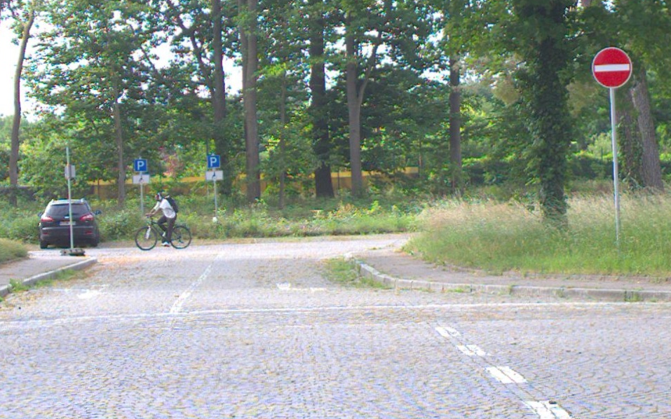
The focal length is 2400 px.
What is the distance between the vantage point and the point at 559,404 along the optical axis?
16.1m

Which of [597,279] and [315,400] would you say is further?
[597,279]

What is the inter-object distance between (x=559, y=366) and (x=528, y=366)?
0.29 m

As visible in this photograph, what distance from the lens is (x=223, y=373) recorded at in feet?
62.8

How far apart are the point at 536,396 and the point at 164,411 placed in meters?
2.62

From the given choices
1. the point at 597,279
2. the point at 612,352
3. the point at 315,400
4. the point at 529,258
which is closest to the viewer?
the point at 315,400

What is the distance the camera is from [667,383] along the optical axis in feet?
57.2

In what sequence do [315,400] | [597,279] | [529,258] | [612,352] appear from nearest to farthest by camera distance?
[315,400]
[612,352]
[597,279]
[529,258]

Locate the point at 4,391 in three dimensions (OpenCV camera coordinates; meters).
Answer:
(-2.51, 1.37, 18.13)

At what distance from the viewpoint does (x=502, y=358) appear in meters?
20.3

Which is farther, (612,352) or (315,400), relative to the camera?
(612,352)

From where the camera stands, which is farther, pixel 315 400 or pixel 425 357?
pixel 425 357

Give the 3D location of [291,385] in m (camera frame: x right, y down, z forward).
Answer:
(-0.33, 1.31, 17.98)

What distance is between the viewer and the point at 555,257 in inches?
1472

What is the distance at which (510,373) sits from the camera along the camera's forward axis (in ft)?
61.1

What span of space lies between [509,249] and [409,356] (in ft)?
65.4

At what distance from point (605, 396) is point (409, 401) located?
134 cm

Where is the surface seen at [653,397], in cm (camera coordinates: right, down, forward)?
(216, 127, 1635)

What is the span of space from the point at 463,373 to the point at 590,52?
2259cm

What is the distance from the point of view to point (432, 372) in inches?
742

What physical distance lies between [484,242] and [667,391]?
27.6m

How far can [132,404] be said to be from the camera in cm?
1664

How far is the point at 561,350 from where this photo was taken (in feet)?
68.5
